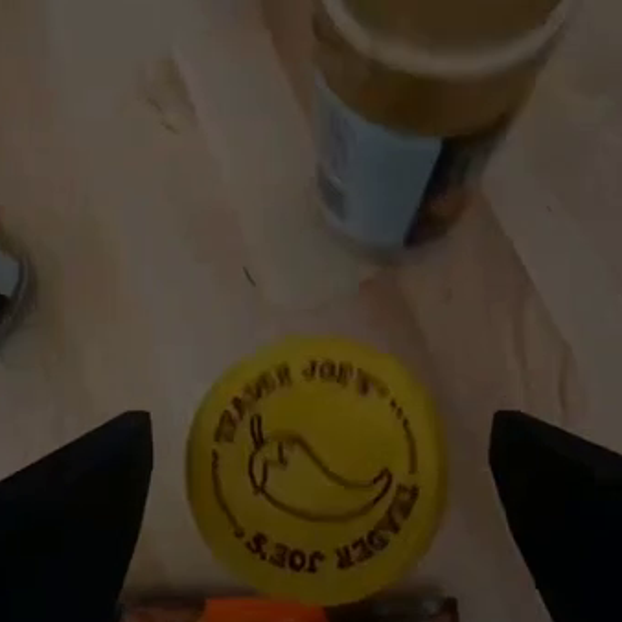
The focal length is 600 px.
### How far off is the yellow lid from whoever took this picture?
4.3 inches or so.

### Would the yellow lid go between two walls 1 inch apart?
no

